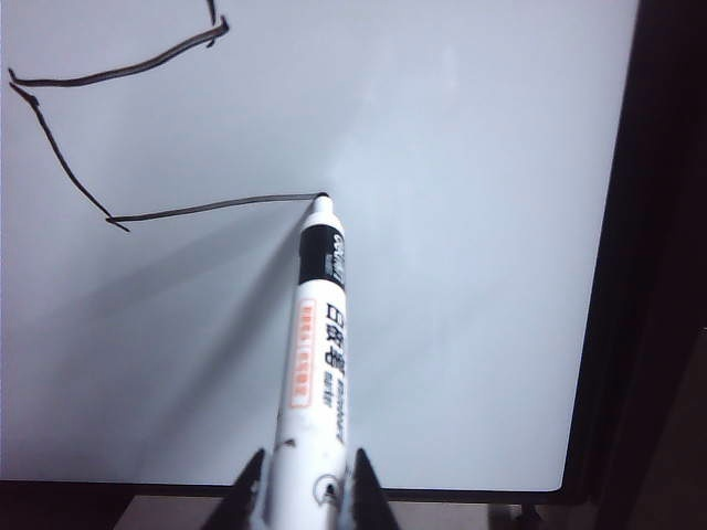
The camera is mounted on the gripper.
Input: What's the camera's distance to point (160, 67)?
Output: 16.0 cm
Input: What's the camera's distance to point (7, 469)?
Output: 38.9 cm
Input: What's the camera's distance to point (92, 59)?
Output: 16.0 cm
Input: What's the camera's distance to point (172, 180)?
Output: 18.9 cm
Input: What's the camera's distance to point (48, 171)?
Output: 19.2 cm
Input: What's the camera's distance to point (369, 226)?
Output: 19.5 cm
